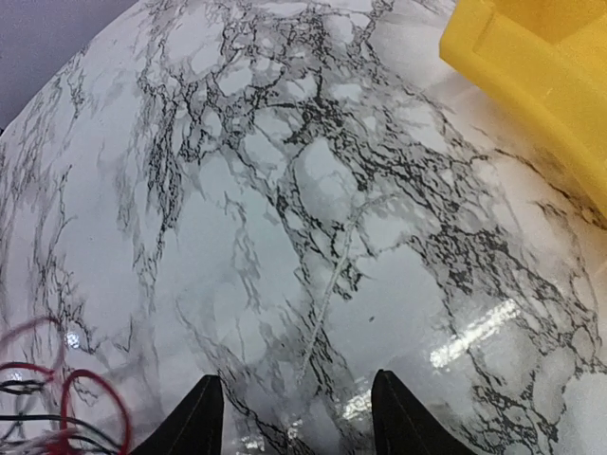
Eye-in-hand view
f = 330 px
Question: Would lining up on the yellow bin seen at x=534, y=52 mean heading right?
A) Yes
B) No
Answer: A) Yes

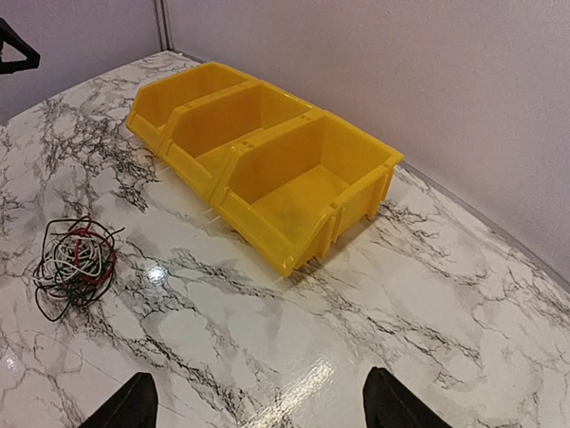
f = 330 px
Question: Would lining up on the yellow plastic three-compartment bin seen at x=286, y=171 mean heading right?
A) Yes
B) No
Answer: A) Yes

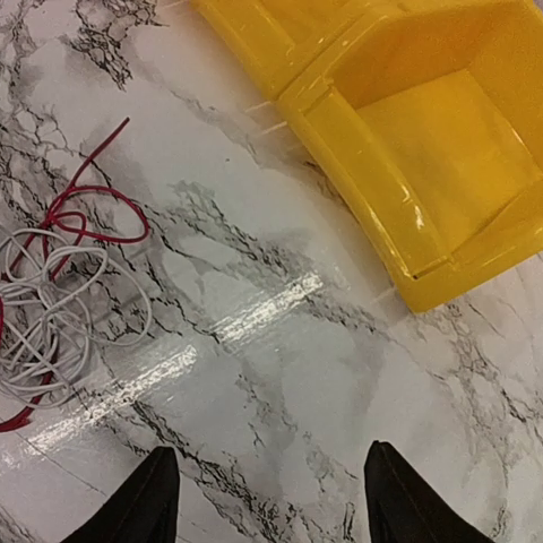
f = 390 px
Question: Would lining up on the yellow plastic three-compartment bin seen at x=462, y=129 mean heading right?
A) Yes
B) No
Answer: A) Yes

